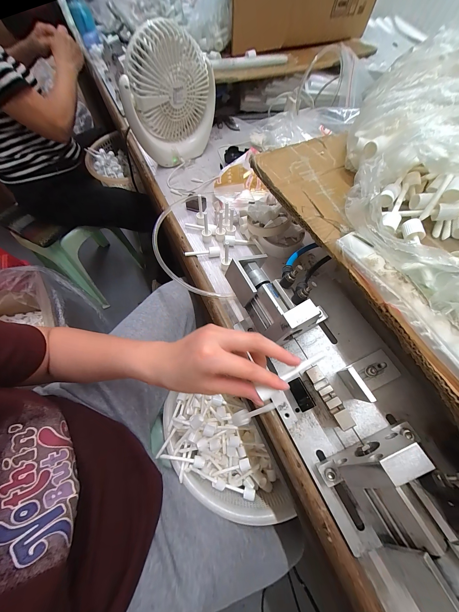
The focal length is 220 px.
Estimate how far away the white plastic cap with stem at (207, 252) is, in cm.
40.8
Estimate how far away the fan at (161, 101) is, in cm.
45.8
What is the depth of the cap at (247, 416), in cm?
30.1
